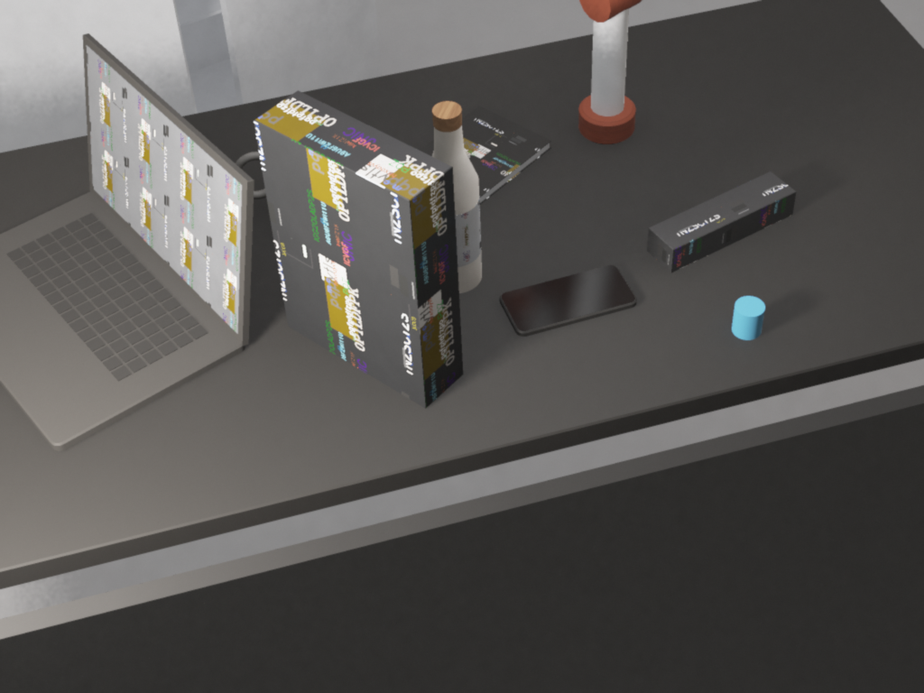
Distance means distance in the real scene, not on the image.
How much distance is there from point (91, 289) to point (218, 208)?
0.736 feet

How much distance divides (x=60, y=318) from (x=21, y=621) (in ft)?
1.656

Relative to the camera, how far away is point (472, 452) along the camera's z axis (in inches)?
59.73

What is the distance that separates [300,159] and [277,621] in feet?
1.435

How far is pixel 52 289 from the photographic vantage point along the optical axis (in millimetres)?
1690

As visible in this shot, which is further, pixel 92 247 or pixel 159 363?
pixel 92 247

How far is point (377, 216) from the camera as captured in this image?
1.407m

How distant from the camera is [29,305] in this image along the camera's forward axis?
167.4 cm

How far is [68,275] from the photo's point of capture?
1706 millimetres

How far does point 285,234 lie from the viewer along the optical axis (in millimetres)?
1538

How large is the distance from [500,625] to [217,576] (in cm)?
29.8

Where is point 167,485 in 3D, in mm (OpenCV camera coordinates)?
(-294, 138, 1501)

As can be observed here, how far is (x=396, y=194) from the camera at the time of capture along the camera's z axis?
4.482 ft

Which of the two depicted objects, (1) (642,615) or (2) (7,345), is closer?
(1) (642,615)

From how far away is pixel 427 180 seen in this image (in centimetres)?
137.7

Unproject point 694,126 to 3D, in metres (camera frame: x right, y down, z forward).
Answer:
(0.290, -0.274, 1.876)

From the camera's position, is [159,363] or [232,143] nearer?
[159,363]

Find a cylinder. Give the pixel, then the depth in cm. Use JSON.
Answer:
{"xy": [748, 318], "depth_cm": 159.0}
